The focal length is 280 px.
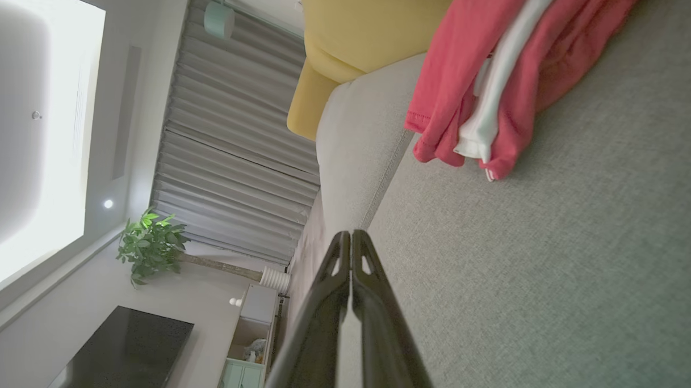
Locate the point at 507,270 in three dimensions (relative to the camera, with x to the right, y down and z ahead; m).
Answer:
(0.096, 0.045, 0.161)

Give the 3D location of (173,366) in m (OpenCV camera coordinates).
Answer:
(-1.407, 1.405, 2.155)

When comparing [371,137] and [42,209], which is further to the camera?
[42,209]

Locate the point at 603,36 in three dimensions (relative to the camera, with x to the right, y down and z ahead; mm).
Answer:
(137, -85, 148)

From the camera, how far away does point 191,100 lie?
3396mm

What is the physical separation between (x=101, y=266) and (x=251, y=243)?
167.2 centimetres

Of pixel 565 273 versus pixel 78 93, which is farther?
pixel 78 93

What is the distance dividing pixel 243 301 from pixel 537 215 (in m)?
3.042

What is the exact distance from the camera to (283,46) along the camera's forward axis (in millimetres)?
3327

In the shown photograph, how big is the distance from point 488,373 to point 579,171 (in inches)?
4.75

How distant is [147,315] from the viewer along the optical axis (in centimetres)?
249.0

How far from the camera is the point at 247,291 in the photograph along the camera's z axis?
9.572 feet

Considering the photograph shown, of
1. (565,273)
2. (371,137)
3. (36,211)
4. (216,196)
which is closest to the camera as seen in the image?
(565,273)

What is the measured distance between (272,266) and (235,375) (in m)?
2.071

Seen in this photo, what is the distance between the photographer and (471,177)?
8.74 inches

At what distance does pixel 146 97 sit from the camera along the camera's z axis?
10.784 ft

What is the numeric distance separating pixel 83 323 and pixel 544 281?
11.065 feet

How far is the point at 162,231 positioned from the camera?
10.119ft

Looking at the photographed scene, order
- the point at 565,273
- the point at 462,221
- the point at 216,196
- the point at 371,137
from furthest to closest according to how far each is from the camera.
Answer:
the point at 216,196 → the point at 371,137 → the point at 462,221 → the point at 565,273

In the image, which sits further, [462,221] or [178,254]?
[178,254]

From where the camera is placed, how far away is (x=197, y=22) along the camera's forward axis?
3.180 meters

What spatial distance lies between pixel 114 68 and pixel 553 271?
3.748m

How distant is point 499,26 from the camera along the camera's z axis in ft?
0.545
